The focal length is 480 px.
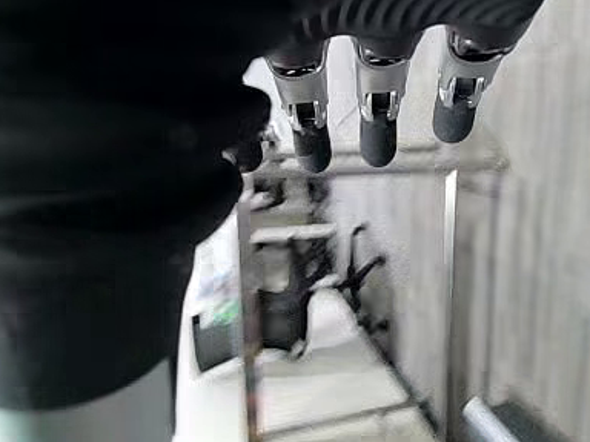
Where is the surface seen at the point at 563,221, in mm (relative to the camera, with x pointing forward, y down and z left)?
(1113, 3, -641)

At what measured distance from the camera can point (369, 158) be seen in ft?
0.62

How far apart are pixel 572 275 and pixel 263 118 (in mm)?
1236

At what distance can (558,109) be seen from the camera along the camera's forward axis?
3.507 feet

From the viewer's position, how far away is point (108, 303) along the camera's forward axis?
0.07 m

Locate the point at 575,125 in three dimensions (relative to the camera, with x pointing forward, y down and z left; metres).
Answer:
(1.025, -0.214, -0.626)

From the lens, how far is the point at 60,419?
69 mm

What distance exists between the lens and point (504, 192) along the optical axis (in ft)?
4.37

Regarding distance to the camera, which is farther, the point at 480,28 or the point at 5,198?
the point at 480,28

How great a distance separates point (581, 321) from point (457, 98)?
3.824 feet

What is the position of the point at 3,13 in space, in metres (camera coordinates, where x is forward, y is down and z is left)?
(0.048, -0.020, 0.028)

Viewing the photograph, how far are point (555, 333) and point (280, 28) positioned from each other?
53.25 inches

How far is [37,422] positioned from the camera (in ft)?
0.23

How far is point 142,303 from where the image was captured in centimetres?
6.9

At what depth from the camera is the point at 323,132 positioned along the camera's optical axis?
0.17 metres

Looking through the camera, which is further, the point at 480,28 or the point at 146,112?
the point at 480,28

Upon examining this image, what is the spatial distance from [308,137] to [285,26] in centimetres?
9.8

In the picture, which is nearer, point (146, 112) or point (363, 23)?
point (146, 112)

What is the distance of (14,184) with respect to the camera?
5.4 centimetres

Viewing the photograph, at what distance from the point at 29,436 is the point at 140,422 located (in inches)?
0.54

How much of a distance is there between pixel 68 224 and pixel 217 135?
21 mm
